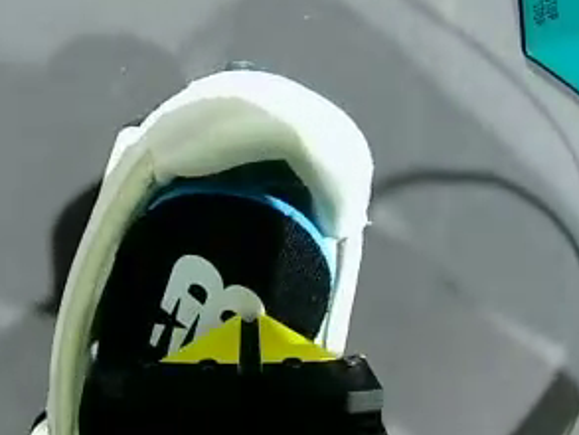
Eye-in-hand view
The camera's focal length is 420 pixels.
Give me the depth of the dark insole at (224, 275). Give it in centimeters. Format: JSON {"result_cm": 10.6}
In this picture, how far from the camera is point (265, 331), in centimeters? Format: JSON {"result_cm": 9.4}
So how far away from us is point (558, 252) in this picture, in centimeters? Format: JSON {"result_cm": 27.8}
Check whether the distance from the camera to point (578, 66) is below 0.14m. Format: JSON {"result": false}
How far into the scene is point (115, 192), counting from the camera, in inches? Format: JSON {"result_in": 3.7}
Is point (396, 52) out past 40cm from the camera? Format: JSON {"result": false}
